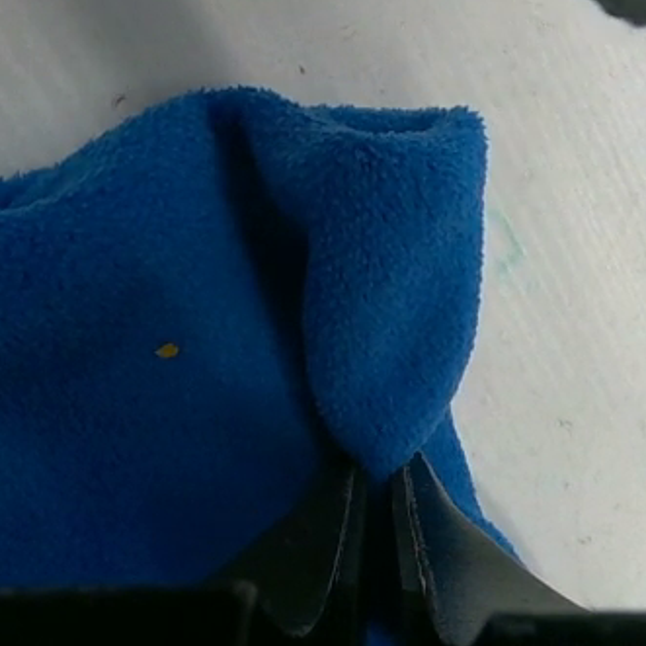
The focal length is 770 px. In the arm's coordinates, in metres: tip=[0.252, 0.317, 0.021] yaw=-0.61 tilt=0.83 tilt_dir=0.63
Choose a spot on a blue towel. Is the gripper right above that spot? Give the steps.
Blue towel: pixel (86, 367)
Where the gripper would land: (360, 449)
Offset right in the picture ≈ -0.052 m
Offset up in the picture ≈ 0.021 m
Picture right, in the arm's axes = (cos(yaw), sin(yaw)) = (cos(-0.61), sin(-0.61)) = (0.820, -0.573)
Picture up, in the arm's axes = (-sin(yaw), cos(yaw)) = (0.573, 0.820)
Move = offset right * picture right + offset up * picture up = -0.052 * (0.820, -0.573) + 0.021 * (0.573, 0.820) = (-0.031, 0.047) m
New position = tip + move = (0.252, 0.317) + (-0.031, 0.047) = (0.221, 0.364) m
Length of the move = sqrt((-0.031)^2 + 0.047^2) = 0.056 m
Lined up (within 0.02 m)? 0.056 >= 0.02, so no
